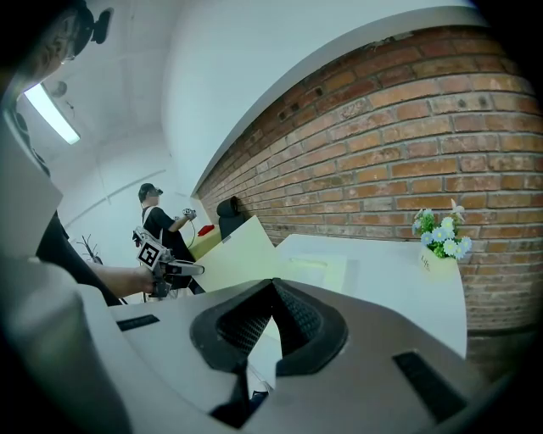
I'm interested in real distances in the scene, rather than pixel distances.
Operator: how far is it the spot at pixel (x=169, y=210) to the spot at pixel (x=321, y=117)
Robot: 107.6 inches
Operator: how far is it the spot at pixel (x=197, y=198) to the spot at pixel (x=237, y=195)
Robot: 67.3 inches
Operator: how far is it the spot at pixel (x=155, y=259) to the spot at pixel (x=201, y=230)
Robot: 68.8 inches
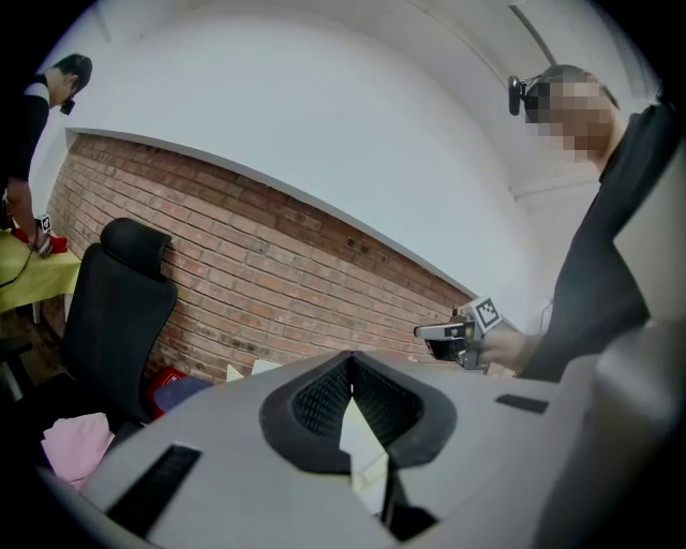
Operator: how far is it the spot at pixel (x=351, y=235) to the spot at pixel (x=257, y=288)
Robot: 18.5 inches
Operator: how far is it the spot at pixel (x=483, y=337) to the spot at pixel (x=364, y=310)
Robot: 21.9 inches
Operator: how far is it the spot at pixel (x=343, y=234) to the spot at pixel (x=351, y=208)
Robot: 6.5 inches
